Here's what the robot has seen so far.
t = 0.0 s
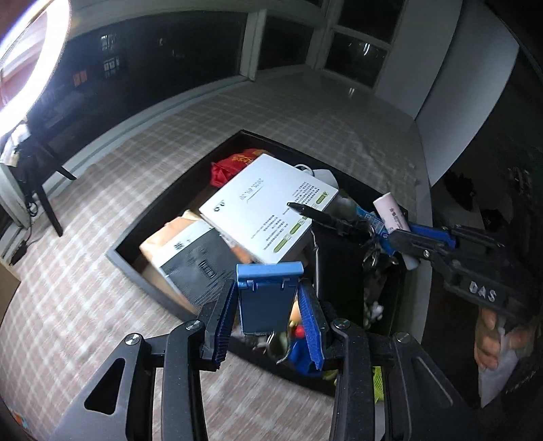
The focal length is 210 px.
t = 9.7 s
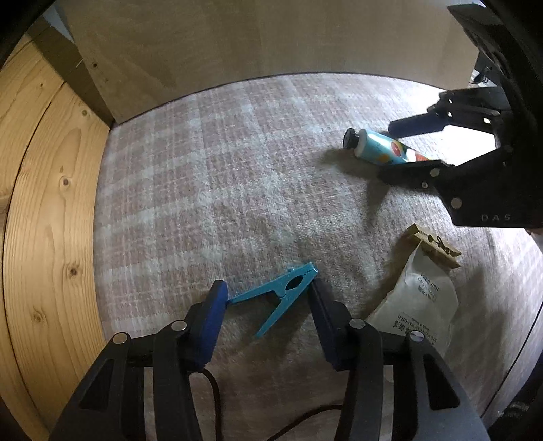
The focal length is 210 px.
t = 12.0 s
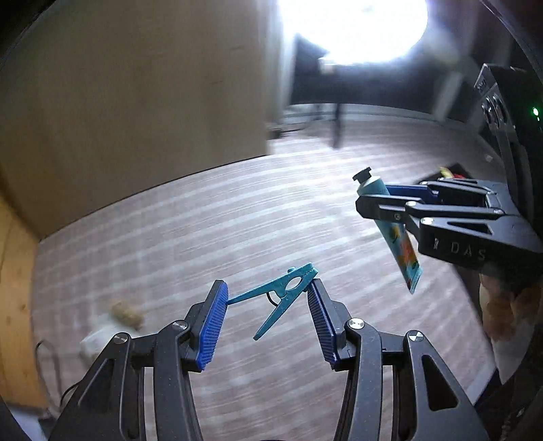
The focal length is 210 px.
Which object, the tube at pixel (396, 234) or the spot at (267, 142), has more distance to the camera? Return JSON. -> {"value": "spot at (267, 142)"}
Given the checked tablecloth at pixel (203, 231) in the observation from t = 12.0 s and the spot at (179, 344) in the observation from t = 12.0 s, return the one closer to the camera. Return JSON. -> {"value": "spot at (179, 344) in the observation from t = 12.0 s"}
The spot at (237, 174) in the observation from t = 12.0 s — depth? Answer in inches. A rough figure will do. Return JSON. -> {"value_in": 13}
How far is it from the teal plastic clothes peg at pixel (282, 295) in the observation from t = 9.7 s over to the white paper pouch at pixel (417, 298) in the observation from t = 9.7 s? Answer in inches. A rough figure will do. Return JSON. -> {"value_in": 4}
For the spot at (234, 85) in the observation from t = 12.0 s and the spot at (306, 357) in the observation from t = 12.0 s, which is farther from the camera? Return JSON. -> {"value": "spot at (234, 85) in the observation from t = 12.0 s"}
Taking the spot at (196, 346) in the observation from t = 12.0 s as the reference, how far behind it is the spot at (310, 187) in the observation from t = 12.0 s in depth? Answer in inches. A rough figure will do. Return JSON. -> {"value_in": 10}
